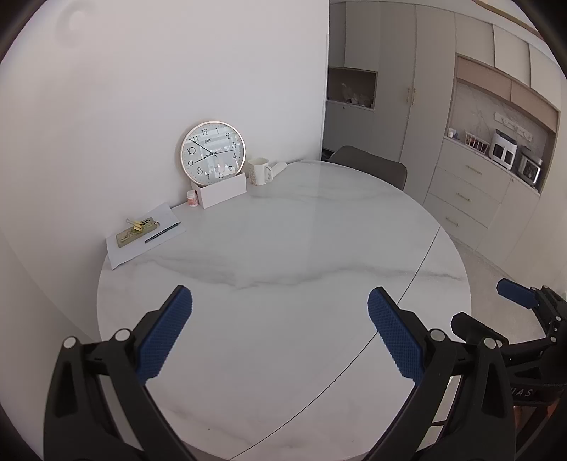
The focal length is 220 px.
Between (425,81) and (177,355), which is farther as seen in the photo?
(425,81)

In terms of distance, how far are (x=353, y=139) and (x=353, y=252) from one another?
2.033 metres

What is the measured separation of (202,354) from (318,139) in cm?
119.6

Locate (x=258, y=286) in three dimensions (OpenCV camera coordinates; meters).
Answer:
(-0.050, 0.132, 0.510)

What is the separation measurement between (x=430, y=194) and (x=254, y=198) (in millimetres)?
1896

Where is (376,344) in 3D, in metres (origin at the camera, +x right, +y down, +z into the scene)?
(0.206, 0.239, 0.384)

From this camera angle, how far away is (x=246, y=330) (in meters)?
0.418

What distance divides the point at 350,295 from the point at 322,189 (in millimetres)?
514

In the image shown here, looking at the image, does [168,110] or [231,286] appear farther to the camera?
[168,110]

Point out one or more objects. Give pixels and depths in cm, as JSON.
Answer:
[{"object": "clock", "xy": [212, 152], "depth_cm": 74.4}, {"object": "pen", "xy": [163, 232], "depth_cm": 65.5}, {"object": "white box", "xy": [223, 189], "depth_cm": 77.3}, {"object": "mug", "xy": [259, 171], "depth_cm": 85.5}, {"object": "small bottle", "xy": [192, 198], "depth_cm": 75.0}]

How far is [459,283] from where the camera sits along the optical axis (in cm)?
48.4

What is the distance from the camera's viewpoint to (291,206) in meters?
0.784

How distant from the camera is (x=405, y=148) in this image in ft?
5.867

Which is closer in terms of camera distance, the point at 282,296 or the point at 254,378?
the point at 254,378

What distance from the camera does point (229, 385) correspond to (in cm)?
32.2

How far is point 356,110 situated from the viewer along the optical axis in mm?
1992

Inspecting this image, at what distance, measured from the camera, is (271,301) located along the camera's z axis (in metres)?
0.477

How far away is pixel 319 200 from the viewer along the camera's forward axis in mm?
817
